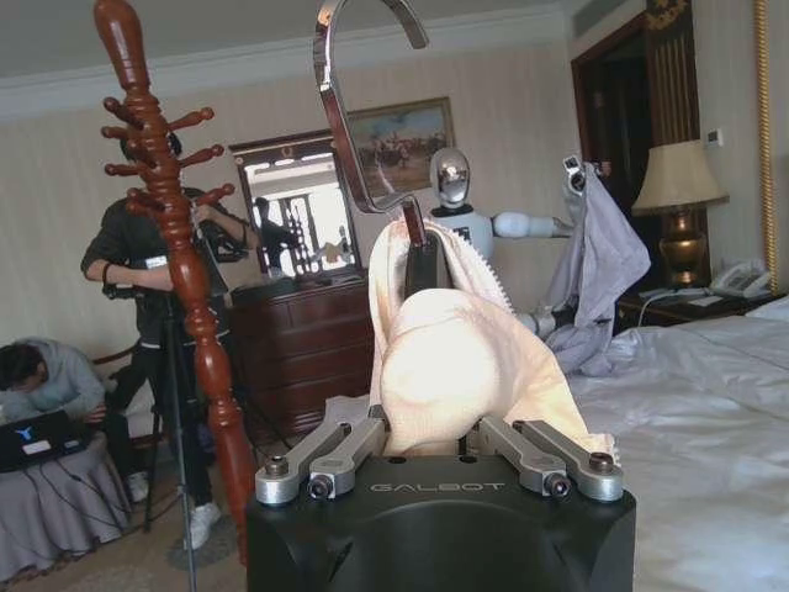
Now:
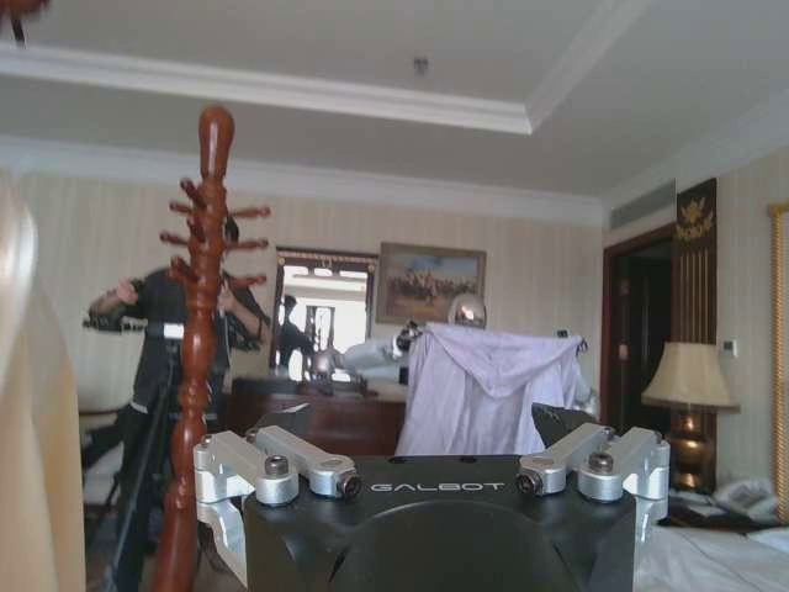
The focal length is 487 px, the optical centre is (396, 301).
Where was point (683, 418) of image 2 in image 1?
[675, 221]
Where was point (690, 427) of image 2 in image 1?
[682, 227]
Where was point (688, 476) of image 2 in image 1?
[684, 274]
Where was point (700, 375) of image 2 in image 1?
[688, 174]
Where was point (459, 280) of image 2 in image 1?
[427, 134]
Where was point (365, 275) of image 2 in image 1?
[329, 154]
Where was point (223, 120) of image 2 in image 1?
[123, 13]
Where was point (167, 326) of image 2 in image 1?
[149, 262]
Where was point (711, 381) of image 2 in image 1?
[699, 177]
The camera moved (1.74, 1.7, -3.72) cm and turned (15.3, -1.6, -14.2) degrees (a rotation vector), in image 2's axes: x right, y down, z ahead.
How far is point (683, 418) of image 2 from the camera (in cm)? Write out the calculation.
In image 1: (675, 221)
Lens distortion: small
Without the rotation = (675, 221) rotated by (-15.3, 1.6, 14.2) degrees = (692, 425)
Shift in x = 692 - 683 = 9 px, too small to triangulate
Depth ≈ 246.5 cm
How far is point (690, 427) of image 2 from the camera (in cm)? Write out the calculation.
In image 1: (682, 227)
Lens distortion: small
Without the rotation = (682, 227) rotated by (-15.3, 1.6, 14.2) degrees = (698, 433)
Shift in x = 698 - 690 = 8 px, too small to triangulate
Depth ≈ 242.6 cm
